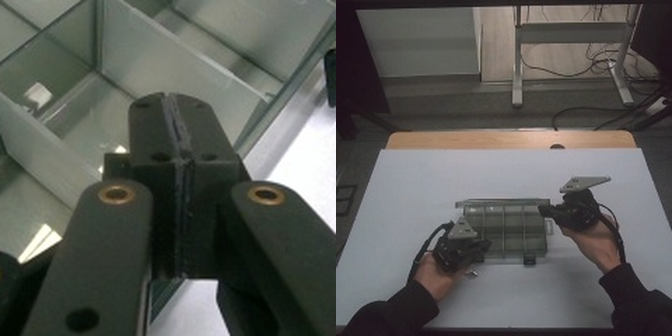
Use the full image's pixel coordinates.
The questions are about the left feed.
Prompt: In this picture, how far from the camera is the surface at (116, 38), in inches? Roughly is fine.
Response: About 6 in.

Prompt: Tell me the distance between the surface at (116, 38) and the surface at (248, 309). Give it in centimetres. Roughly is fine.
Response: About 10 cm.

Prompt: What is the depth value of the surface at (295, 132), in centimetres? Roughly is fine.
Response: About 17 cm.

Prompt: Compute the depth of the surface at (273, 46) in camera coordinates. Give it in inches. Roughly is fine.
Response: About 7 in.

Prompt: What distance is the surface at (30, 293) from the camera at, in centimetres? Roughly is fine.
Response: About 6 cm.

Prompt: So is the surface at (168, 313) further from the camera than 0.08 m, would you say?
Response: Yes.

